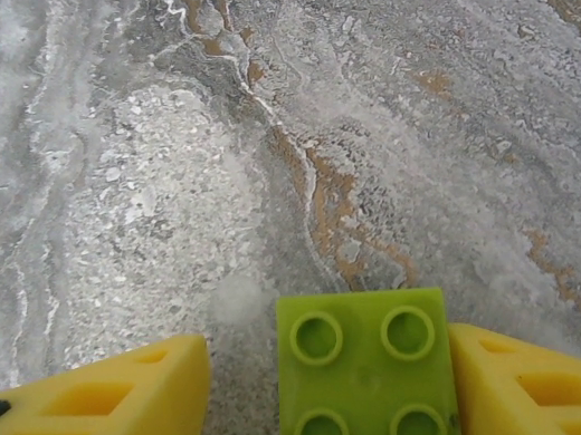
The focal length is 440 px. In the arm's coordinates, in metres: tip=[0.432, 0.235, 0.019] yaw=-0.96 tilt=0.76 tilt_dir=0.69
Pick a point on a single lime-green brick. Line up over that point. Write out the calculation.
Single lime-green brick: at (365, 376)
Going straight down, the gripper lands at: (321, 351)
Offset right in the picture ≈ 0.009 m
Offset up in the picture ≈ -0.004 m
Picture right, in the arm's axes = (cos(yaw), sin(yaw)) = (cos(-0.96), sin(-0.96)) = (0.574, -0.819)
Picture up, in the arm's axes = (-sin(yaw), cos(yaw)) = (0.819, 0.574)
Move = offset right · picture right + offset up · picture up = 0.009 · (0.574, -0.819) + (-0.004) · (0.819, 0.574) = (0.002, -0.010) m
Goal = tip + move = (0.432, 0.235) + (0.002, -0.010) = (0.434, 0.225) m
Length of the move = √(0.002² + (-0.010)²) = 0.010 m
Lined up before moving (within 0.02 m)? 0.010 < 0.02, so yes
